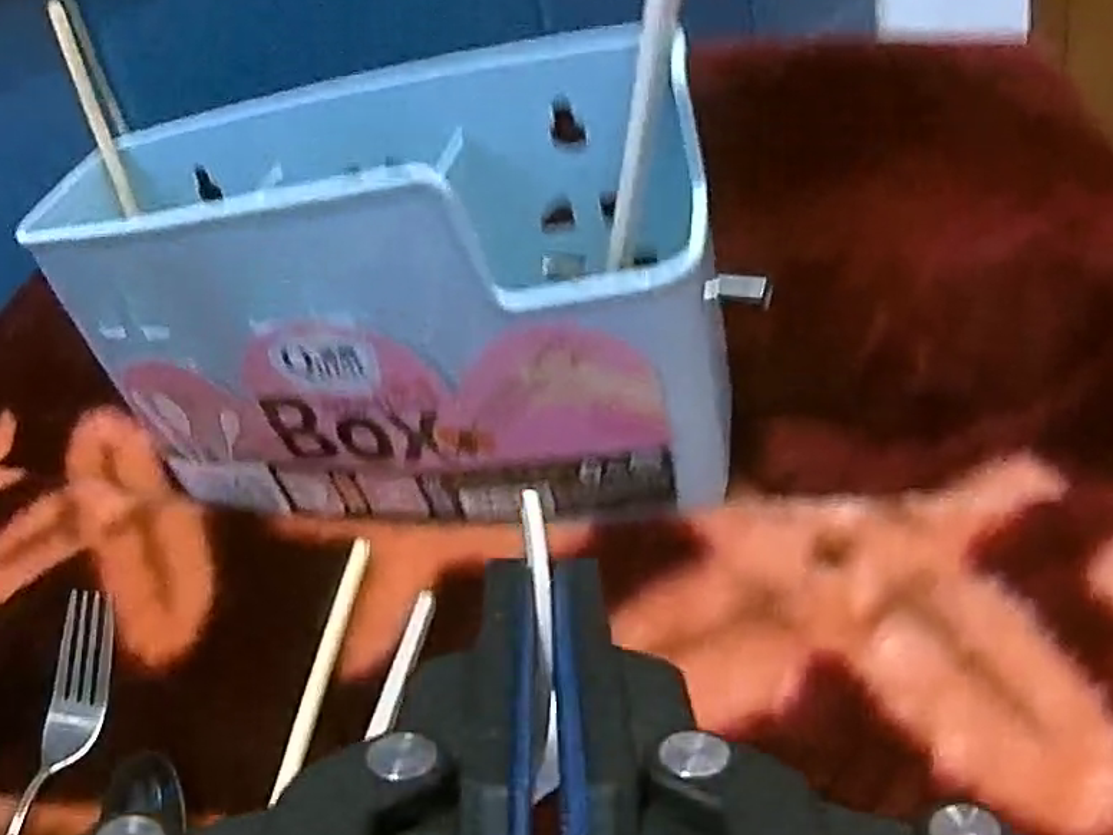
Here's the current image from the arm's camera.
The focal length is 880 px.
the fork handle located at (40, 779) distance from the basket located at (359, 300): 17 cm
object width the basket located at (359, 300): 13 cm
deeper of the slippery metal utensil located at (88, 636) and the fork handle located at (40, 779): the slippery metal utensil
